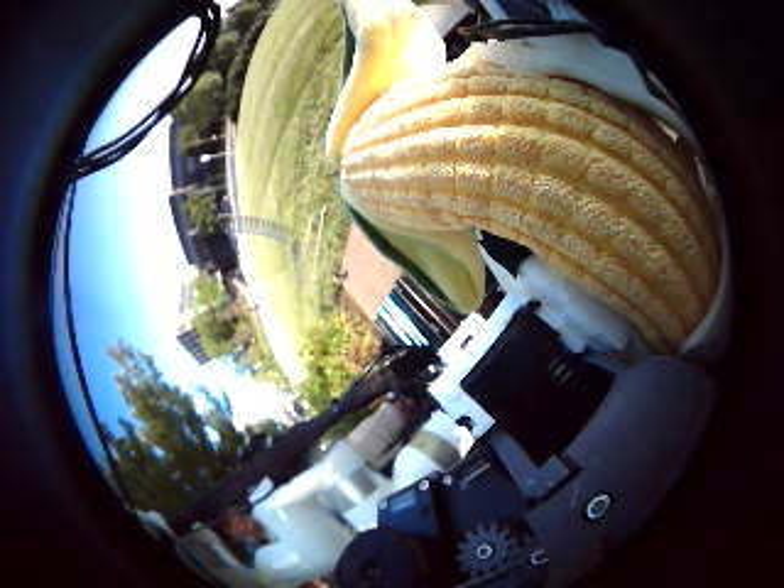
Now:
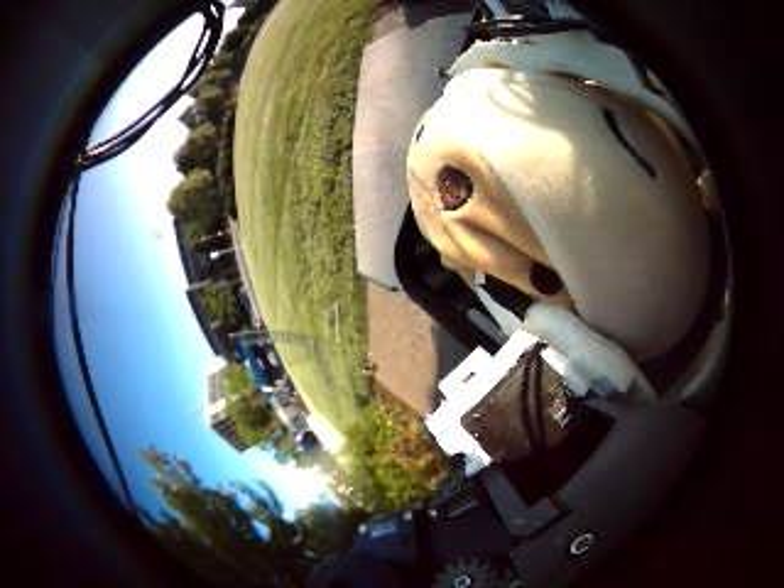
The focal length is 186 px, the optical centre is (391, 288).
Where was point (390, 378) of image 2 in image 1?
[357, 287]
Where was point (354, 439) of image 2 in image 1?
[310, 339]
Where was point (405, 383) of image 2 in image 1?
[369, 292]
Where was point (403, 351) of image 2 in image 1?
[373, 261]
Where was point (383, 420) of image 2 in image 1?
[342, 326]
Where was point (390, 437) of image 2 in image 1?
[345, 342]
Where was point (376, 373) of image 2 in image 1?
[345, 282]
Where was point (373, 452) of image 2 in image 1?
[326, 353]
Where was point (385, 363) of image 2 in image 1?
[355, 272]
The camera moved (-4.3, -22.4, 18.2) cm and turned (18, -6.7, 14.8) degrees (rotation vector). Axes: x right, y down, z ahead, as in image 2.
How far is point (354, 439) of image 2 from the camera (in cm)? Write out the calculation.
Match in image 1: (310, 339)
Lens distortion: too large to triangulate
Depth ~ 158.2 cm
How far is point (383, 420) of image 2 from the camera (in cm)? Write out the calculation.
Match in image 1: (342, 326)
Lens distortion: too large to triangulate
Depth ~ 175.9 cm
